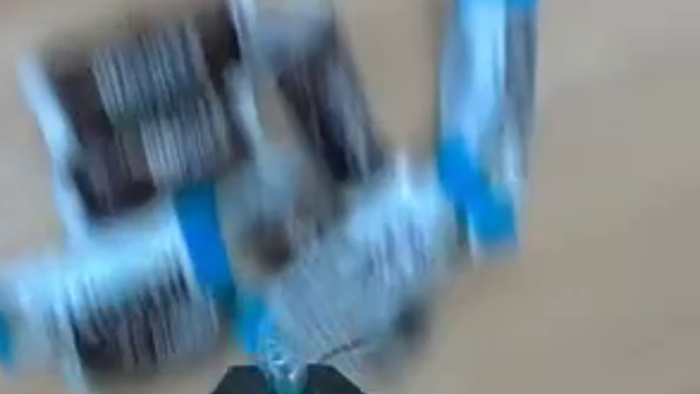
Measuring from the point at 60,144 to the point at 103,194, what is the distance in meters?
0.021

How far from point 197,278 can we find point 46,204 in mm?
57

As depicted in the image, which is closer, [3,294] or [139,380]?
[3,294]

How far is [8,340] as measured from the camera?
251 millimetres

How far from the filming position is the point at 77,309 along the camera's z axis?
9.77 inches

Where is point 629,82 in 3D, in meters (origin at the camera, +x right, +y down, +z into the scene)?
(0.093, -0.038, 0.288)

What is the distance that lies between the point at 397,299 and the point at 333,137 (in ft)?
0.198

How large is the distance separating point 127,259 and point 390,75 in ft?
0.350

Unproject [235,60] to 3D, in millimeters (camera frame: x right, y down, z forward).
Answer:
(-37, -43, 247)

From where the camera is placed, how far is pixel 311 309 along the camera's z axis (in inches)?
10.29

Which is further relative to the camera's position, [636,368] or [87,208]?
[636,368]

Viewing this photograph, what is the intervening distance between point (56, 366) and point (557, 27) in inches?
8.20

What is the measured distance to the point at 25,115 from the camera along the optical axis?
0.803ft

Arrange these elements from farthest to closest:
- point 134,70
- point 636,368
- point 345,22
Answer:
point 636,368
point 345,22
point 134,70

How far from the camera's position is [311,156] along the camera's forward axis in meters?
0.258

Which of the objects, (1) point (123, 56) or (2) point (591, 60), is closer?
(1) point (123, 56)

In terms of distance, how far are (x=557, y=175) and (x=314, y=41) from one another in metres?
0.101

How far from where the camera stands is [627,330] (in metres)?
0.310

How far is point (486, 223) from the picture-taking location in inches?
11.03

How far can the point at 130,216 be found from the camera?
0.247m

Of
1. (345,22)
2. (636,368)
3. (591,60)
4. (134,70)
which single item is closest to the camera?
(134,70)

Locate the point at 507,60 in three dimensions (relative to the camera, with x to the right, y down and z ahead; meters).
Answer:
(0.049, -0.043, 0.266)

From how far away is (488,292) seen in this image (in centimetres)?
29.5
